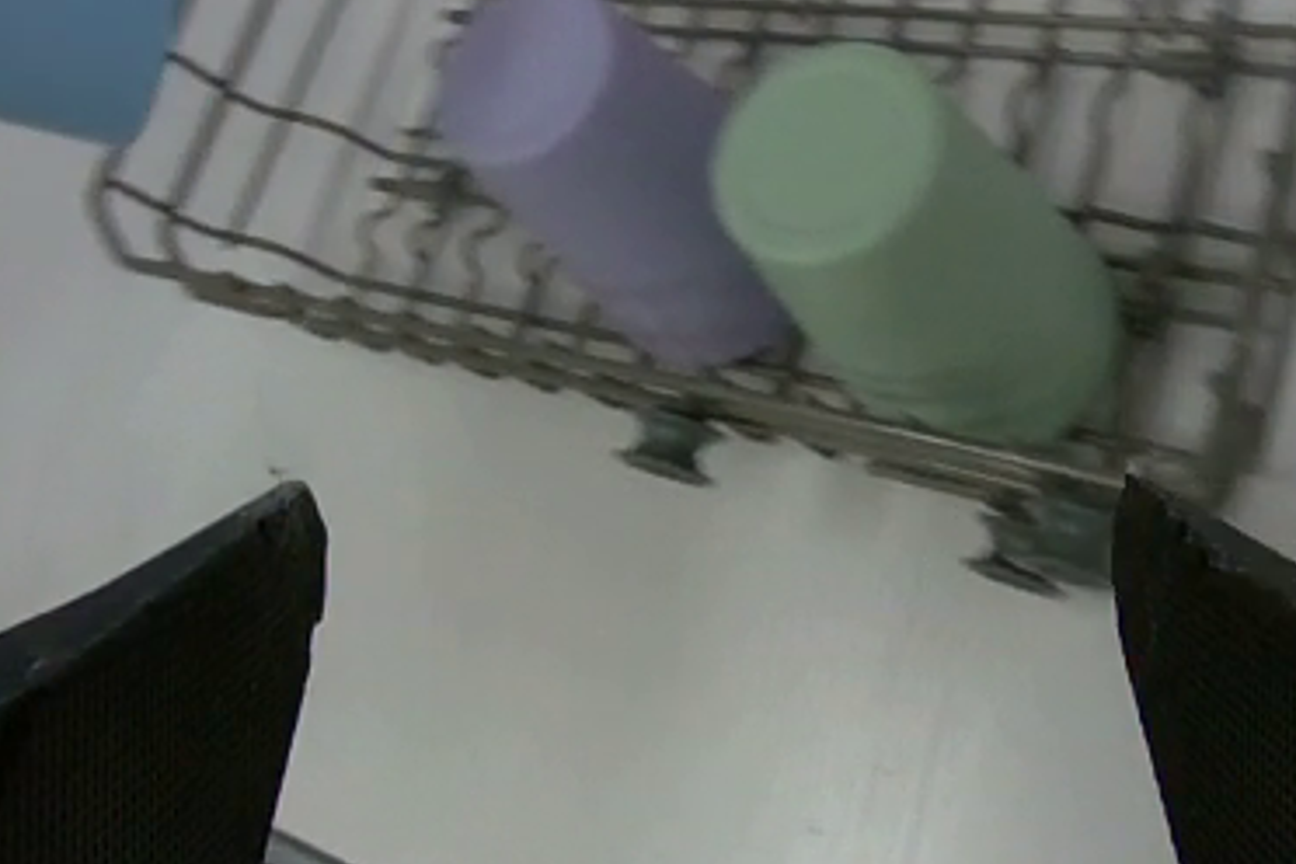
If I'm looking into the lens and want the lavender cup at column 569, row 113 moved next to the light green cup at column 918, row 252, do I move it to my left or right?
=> left
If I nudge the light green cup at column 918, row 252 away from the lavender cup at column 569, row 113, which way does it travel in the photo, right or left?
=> right
